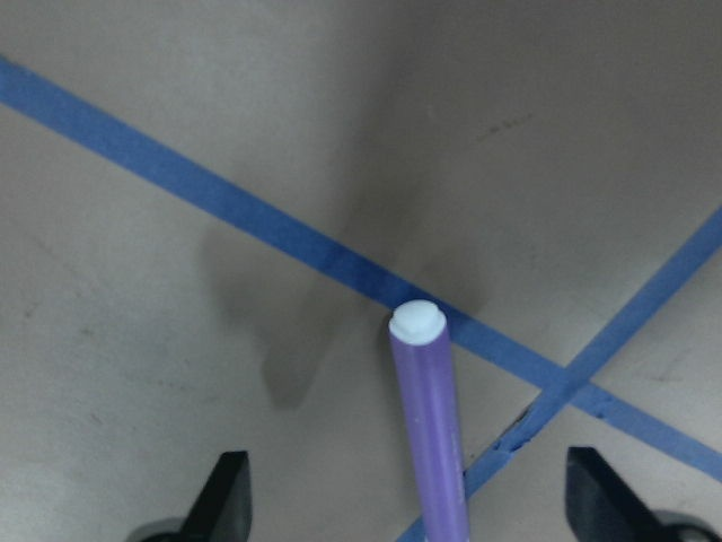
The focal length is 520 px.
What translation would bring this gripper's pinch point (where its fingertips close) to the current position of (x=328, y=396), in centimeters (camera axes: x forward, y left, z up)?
(0.2, 2.3, 1.9)

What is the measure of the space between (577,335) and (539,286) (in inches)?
0.90

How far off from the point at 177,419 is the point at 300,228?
0.248ft

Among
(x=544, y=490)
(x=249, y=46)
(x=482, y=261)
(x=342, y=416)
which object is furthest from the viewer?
(x=544, y=490)

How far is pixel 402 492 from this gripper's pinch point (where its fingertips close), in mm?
32

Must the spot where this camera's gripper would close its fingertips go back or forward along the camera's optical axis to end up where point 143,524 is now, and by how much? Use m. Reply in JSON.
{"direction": "forward", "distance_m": 0.023}

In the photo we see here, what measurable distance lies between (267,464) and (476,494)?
2.97 inches

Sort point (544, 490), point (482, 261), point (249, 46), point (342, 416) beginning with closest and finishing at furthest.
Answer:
point (249, 46)
point (482, 261)
point (342, 416)
point (544, 490)

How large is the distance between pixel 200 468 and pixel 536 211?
13.2 centimetres

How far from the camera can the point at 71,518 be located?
7.09 inches

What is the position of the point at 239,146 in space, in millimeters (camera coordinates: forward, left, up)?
(124, 29, 30)

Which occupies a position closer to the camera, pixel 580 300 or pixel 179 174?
pixel 179 174

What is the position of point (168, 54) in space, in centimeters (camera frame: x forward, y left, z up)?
(11.4, 4.3, 4.8)

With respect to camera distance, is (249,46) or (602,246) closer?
(249,46)

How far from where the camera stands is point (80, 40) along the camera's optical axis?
111mm

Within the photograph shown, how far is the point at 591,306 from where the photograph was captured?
0.501 ft

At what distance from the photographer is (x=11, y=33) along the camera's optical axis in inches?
4.32

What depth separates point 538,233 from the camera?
0.140 metres

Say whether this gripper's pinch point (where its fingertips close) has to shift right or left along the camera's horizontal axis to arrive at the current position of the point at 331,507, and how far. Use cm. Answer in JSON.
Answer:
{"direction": "left", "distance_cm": 2.4}

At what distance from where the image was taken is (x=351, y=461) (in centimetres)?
17.6

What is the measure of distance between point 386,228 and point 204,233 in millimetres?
47

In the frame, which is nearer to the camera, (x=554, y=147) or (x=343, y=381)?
(x=554, y=147)

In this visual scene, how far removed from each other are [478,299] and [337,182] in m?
0.053

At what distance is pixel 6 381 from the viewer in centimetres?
15.1

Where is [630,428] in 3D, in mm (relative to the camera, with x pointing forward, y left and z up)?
(177, -90, -53)

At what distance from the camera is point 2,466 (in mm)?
167

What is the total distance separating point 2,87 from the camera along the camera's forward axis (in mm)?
115
